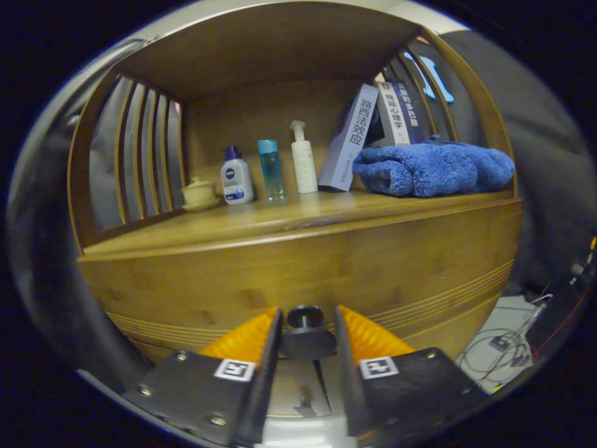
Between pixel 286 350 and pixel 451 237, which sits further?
pixel 451 237

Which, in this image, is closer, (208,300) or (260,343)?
(260,343)

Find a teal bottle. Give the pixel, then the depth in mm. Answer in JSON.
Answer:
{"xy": [270, 169], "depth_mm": 415}

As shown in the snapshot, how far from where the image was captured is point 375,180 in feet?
0.752

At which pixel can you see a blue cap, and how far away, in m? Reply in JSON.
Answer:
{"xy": [232, 154], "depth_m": 0.397}

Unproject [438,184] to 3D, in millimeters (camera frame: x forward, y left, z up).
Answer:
(145, -122, 42)

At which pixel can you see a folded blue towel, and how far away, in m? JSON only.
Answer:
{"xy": [433, 169], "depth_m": 0.145}

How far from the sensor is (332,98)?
45.4 cm

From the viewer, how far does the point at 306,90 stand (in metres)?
0.443

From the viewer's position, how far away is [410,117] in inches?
11.64

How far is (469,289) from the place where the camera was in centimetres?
14.9

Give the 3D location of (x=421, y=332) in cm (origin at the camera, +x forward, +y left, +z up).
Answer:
(15.1, -12.4, -12.6)

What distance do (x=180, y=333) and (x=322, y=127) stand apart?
1.859 feet

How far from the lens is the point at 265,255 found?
0.432 feet

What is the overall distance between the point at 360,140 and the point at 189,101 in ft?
1.578

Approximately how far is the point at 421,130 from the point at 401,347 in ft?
1.342

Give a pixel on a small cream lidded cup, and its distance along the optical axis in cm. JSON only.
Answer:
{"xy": [199, 193], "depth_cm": 39.7}

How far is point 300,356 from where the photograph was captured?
0.345 ft

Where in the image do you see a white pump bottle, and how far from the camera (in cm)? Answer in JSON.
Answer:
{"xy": [303, 158], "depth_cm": 42.2}

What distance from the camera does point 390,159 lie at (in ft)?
0.610

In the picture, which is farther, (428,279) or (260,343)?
(428,279)

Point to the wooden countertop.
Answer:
(255, 218)

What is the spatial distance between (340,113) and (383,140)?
0.671 ft
